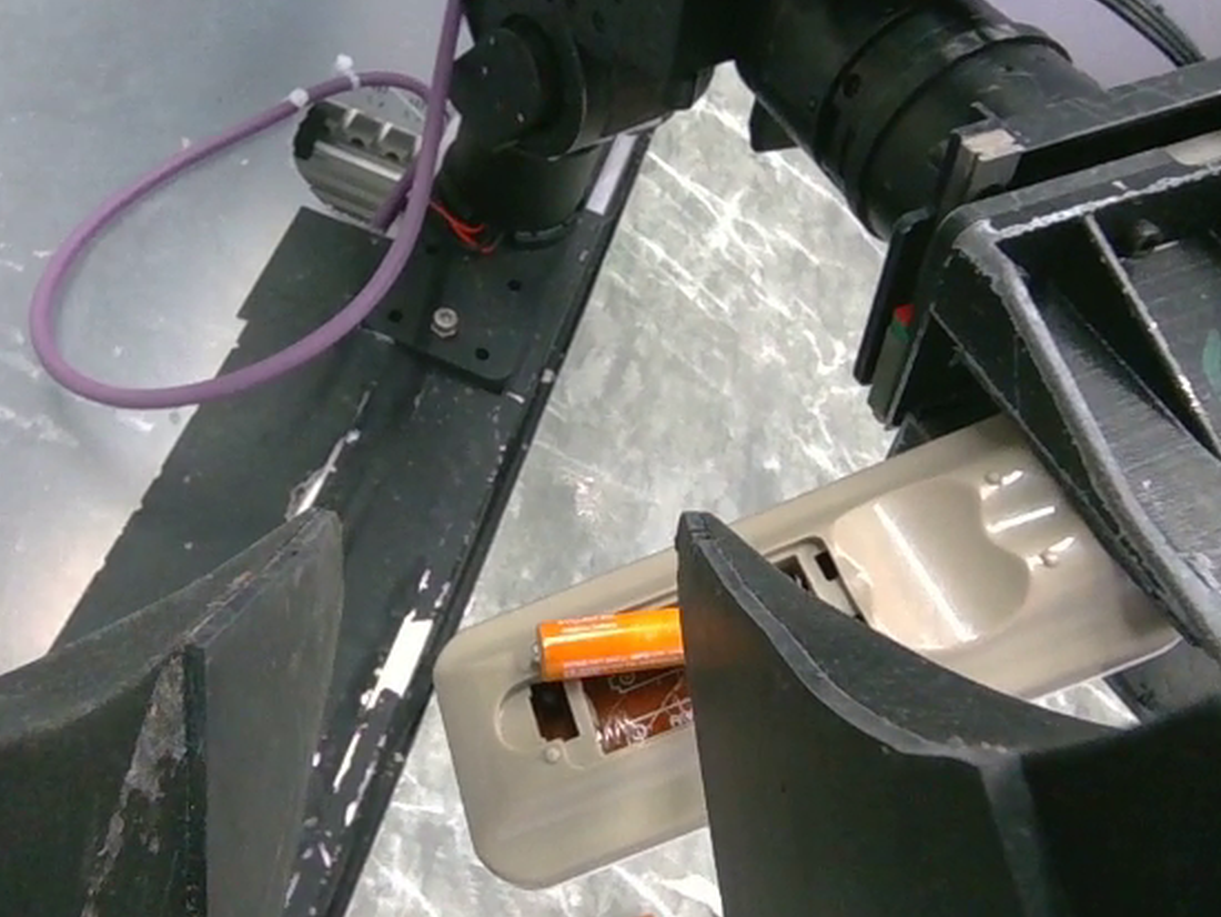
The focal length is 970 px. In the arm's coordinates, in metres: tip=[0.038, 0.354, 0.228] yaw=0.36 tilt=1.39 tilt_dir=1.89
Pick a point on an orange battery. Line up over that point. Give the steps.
Orange battery: at (611, 642)
Spot straight below the gripper: (372, 769)
Error right in the image: about 0.025 m
Error up in the image: about -0.008 m, ignoring height (the point only appears above the landing spot because of the viewpoint)
Image right, in the arm's axes = (cos(yaw), sin(yaw)) = (cos(0.36), sin(0.36)) = (0.936, 0.352)
Image up, in the arm's axes = (-sin(yaw), cos(yaw)) = (-0.352, 0.936)
Move = error right * image right + error up * image up = 0.025 * (0.936, 0.352) + (-0.008) * (-0.352, 0.936) = (0.026, 0.001) m
Target = tip + move = (0.038, 0.354) + (0.026, 0.001) = (0.064, 0.355) m
Distance to move = sqrt(0.026^2 + 0.001^2) = 0.026 m
Lined up before the move (within 0.02 m)? 0.026 >= 0.02, so no
